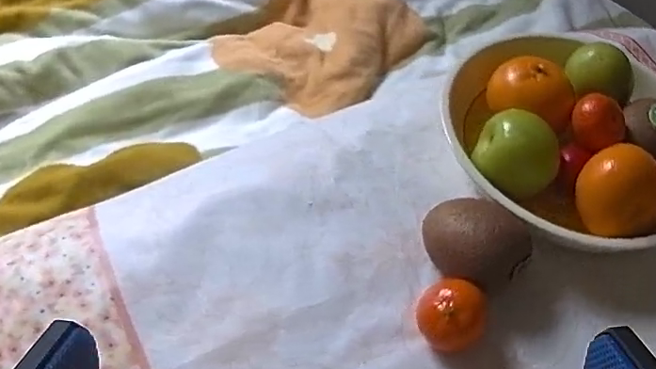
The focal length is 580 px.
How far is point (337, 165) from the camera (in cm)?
37.8
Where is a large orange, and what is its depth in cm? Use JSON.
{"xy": [620, 187], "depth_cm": 30.2}
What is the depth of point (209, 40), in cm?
74.3
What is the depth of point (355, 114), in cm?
42.1
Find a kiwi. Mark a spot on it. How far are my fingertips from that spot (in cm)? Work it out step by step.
Where the fingertips would meet: at (341, 314), depth ≈ 13.1 cm
Kiwi: at (479, 243), depth ≈ 29.5 cm
Forward = object depth − fingertip depth = 29.5 − 13.1 = 16.4 cm
Right of the fingertips ≈ 7.2 cm
Down from the fingertips ≈ 0.7 cm
Total distance = √(forward² + right² + down²) = √(16.4² + 7.2² + 0.7²) = 17.9 cm
